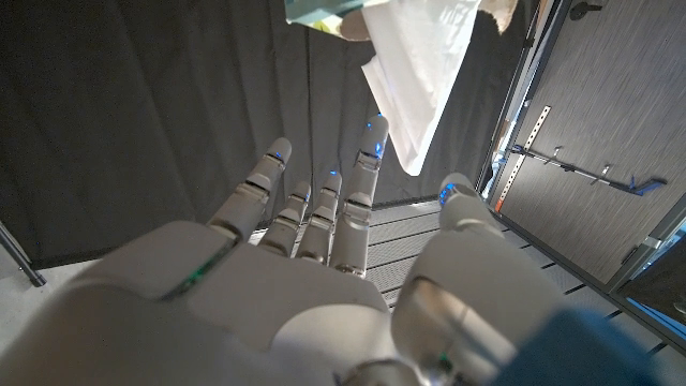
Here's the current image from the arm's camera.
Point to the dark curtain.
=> (139, 118)
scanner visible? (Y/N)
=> N
